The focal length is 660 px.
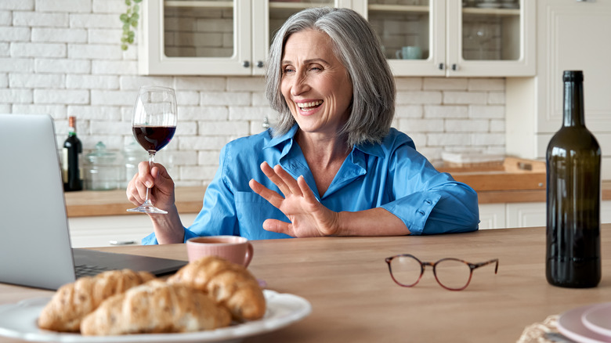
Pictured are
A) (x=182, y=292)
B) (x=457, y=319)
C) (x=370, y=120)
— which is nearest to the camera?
(x=182, y=292)

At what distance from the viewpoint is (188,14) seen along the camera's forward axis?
3.27m

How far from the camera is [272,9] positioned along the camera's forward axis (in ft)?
10.9

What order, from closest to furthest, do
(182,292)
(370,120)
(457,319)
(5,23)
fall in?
1. (182,292)
2. (457,319)
3. (370,120)
4. (5,23)

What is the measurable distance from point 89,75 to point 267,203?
1956 millimetres

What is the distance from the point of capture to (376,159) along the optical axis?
201 cm

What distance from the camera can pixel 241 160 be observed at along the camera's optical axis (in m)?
2.00

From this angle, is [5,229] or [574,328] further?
[5,229]

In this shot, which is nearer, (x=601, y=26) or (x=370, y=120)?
(x=370, y=120)

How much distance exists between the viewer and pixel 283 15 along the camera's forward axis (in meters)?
3.36

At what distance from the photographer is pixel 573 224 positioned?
3.29 ft

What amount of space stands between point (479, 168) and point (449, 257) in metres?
2.42

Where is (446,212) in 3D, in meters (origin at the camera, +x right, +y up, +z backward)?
(0.35, -0.10, -1.64)

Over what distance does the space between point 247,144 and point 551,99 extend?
7.13 feet

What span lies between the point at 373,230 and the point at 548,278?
1.88 feet

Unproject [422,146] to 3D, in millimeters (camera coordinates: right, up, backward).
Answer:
(678, 143, -3846)

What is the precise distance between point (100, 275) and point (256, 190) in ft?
2.62

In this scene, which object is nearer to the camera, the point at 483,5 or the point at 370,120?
the point at 370,120

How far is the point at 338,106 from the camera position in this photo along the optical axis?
2.02 m

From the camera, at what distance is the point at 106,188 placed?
338 cm

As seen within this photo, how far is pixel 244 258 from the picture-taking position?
1.01m

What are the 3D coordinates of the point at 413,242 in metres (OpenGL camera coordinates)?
(0.25, -0.16, -1.51)

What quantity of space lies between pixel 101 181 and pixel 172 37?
32.3 inches
